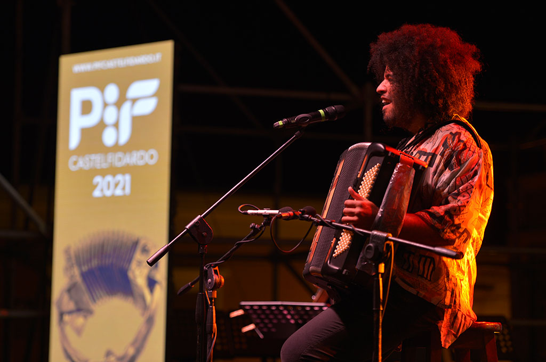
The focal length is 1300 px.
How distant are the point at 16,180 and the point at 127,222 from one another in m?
2.89

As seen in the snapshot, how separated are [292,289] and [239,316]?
24.4ft

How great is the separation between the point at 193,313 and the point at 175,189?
3.07ft

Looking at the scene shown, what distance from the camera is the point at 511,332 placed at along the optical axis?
906 centimetres

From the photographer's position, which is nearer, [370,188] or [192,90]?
[370,188]

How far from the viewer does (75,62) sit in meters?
10.1

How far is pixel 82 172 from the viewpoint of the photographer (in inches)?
385

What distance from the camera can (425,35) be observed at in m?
4.81

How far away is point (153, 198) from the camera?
9.25 metres

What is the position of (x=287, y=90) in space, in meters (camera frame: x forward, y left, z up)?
(12.27, -0.14, 0.86)

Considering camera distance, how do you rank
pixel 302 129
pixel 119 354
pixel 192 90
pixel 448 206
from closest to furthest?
1. pixel 448 206
2. pixel 302 129
3. pixel 119 354
4. pixel 192 90

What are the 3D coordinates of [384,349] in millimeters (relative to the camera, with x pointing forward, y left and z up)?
(4387, -378, -571)

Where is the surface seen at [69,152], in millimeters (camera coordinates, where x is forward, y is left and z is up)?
(9906, 1554, 218)

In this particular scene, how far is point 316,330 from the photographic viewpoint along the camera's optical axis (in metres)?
4.43

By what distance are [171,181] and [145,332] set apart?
1.08m

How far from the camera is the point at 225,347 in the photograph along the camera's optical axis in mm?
8461

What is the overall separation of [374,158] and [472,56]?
0.86 meters

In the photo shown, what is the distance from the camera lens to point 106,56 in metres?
9.90

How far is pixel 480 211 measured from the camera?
14.7ft

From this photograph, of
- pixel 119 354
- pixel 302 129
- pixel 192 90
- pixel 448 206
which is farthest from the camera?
pixel 192 90

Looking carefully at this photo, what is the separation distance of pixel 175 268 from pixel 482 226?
1070 centimetres

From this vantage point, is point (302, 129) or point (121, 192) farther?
point (121, 192)

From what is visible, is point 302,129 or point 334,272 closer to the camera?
point 334,272
